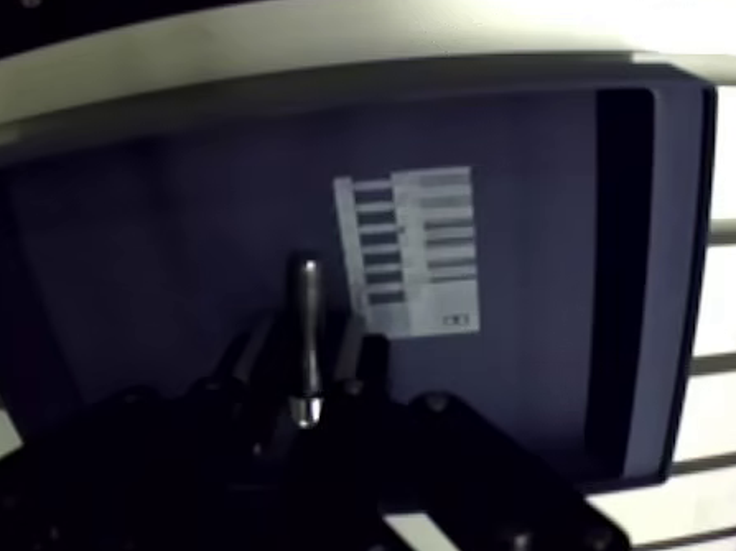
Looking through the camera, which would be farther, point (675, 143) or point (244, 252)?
point (244, 252)

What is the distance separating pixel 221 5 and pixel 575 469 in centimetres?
17.3

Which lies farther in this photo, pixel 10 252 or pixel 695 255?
pixel 10 252

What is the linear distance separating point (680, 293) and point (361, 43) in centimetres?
10.4

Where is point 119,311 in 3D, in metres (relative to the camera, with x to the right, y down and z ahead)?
(-0.078, 0.011, 0.187)

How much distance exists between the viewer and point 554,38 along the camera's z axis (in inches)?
5.84

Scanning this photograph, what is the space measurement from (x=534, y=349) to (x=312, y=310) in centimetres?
6.7

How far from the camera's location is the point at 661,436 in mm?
169

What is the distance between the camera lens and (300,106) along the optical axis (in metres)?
0.134

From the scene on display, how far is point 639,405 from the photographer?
165mm

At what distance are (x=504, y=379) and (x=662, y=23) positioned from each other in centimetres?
11.4

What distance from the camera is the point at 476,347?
184 millimetres

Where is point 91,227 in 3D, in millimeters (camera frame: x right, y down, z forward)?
(-82, -14, 174)

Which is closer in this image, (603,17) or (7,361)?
(603,17)

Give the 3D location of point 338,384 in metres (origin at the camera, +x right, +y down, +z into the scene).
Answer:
(-0.007, 0.024, 0.141)

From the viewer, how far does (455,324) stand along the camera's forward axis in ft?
0.592

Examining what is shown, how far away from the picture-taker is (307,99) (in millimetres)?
134

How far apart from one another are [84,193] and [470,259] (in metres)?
0.112

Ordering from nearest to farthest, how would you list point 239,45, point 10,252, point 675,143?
1. point 675,143
2. point 239,45
3. point 10,252

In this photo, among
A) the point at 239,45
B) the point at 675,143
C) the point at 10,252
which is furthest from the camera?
the point at 10,252

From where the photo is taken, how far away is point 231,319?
18.5 cm

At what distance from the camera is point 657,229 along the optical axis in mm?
141

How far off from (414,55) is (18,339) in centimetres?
14.7
